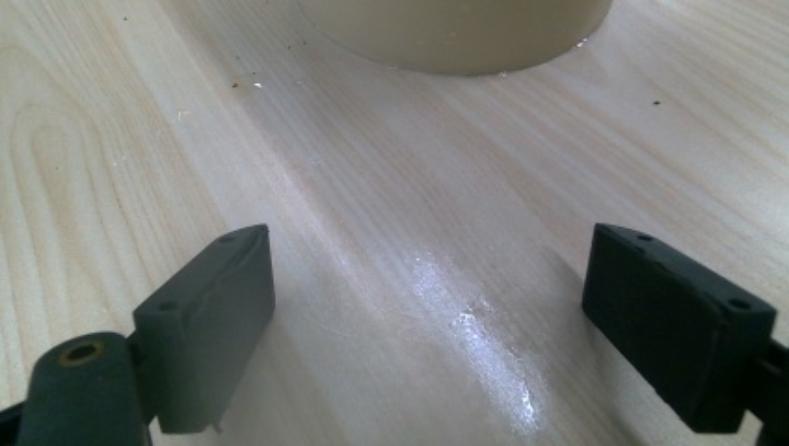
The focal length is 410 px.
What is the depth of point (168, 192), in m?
0.120
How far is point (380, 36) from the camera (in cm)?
13.7
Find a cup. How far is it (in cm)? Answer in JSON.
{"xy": [434, 36], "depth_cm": 13.1}
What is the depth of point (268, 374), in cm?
9.5
